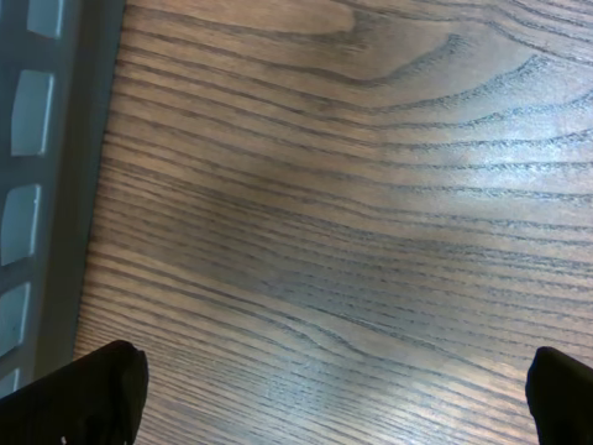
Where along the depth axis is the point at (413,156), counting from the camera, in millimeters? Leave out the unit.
154
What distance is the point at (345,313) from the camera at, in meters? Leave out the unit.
0.174
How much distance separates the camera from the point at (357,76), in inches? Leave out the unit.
6.0
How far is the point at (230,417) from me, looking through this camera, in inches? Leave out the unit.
7.9
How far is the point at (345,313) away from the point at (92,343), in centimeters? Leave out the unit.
13.0
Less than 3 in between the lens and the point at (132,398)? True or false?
False.
